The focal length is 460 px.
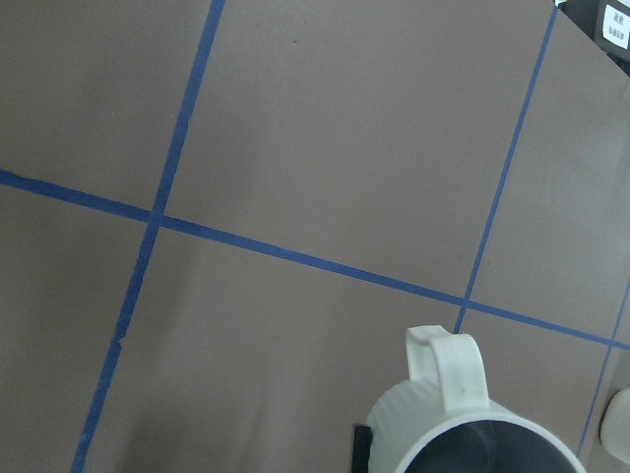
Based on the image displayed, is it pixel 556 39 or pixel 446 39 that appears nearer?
pixel 446 39

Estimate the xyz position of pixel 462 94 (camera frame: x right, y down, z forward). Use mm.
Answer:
(167, -165, 522)

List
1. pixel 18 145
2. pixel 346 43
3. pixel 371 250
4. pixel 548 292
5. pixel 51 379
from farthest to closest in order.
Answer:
pixel 548 292 → pixel 371 250 → pixel 346 43 → pixel 51 379 → pixel 18 145

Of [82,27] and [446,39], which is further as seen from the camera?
[446,39]

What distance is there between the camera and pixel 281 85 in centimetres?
40.9

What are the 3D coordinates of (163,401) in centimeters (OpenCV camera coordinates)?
(-13.0, 14.0, 39.4)

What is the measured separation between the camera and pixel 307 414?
1.559ft

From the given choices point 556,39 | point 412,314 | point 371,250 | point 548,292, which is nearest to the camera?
point 371,250

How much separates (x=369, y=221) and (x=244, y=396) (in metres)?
0.21

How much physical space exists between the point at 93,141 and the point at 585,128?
64.3 centimetres

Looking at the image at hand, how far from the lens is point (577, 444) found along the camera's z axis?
0.78 metres

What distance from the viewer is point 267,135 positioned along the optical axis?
409 millimetres

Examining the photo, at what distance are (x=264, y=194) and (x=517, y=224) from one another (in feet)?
1.21

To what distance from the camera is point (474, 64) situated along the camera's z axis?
0.53 metres

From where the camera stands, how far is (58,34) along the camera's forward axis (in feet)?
1.04

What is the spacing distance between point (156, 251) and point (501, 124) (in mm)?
434

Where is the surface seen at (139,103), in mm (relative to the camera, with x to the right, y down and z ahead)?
(-135, -104, 351)

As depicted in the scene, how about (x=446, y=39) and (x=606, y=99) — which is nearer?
(x=446, y=39)

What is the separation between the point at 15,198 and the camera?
32.0 cm

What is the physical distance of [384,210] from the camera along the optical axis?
0.49 meters

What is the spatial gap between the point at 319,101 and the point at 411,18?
0.14m

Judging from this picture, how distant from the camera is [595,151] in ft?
2.22

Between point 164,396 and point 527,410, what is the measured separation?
0.54 m
